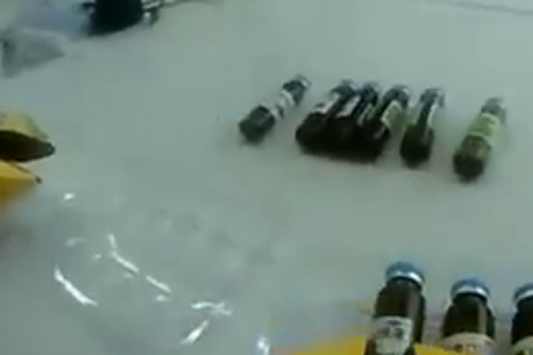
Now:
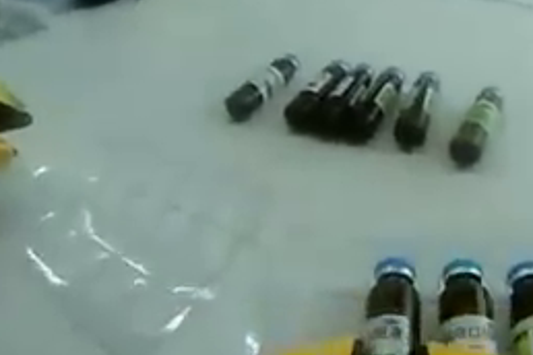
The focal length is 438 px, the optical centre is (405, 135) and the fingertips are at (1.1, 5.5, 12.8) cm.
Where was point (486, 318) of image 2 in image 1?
[486, 337]
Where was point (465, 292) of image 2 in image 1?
[469, 311]
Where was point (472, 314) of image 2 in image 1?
[472, 333]
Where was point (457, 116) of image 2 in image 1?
[461, 130]
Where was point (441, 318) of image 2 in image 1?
[442, 334]
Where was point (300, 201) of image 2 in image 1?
[312, 218]
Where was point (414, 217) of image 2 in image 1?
[419, 231]
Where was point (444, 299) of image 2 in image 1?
[448, 316]
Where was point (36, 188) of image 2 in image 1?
[61, 214]
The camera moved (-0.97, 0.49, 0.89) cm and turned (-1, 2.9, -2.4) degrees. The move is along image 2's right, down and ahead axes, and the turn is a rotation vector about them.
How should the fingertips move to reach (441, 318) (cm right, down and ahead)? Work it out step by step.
In image 1: (442, 334)
Lens distortion: large, but it mostly cancels out here
With the camera's turn undone = (442, 334) rotated by (1, -2.9, 2.4) degrees = (411, 325)
Disparity in x = 411 - 441 = -30 px
Pixels from centre = 411 - 405 = 6 px
Depth = (focal length * move right - pixels from centre * move ahead) / disparity = (438 * (-0.97) - 6 * 0.89) / (-30) = (-424.86 - 5.34) / (-30) = -430.2 / (-30) = 14.3 cm
Right of the camera ~ 1.2 cm
Down from the camera ~ 6.4 cm
Offset = (right, down, depth) - fingertips = (1.2, 6.4, 14.3) - (1.1, 5.5, 12.8) = (0.1, 0.9, 1.5) cm
Between the fingers? no
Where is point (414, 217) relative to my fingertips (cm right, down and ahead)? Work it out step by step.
In image 1: (419, 231)
Lens distortion: small
With the camera's turn undone = (419, 231) rotated by (1, -2.9, 2.4) degrees = (393, 223)
Disparity in x = 393 - 414 = -21 px
Pixels from centre = 393 - 405 = -12 px
Depth = (focal length * move right - pixels from centre * move ahead) / disparity = (438 * (-0.97) - (-12) * 0.89) / (-21) = (-424.86 - (-10.68)) / (-21) = -414.18 / (-21) = 19.7 cm
Right of the camera = (x - centre x) * depth / focal length = (414 - 405) * 19.7 / 438 = 0.4 cm
Down from the camera = (y - centre y) * depth / focal length = (217 - 135) * 19.7 / 438 = 3.7 cm
Offset = (right, down, depth) - fingertips = (0.4, 3.7, 19.7) - (1.1, 5.5, 12.8) = (-0.7, -1.8, 6.9) cm
Between the fingers? no
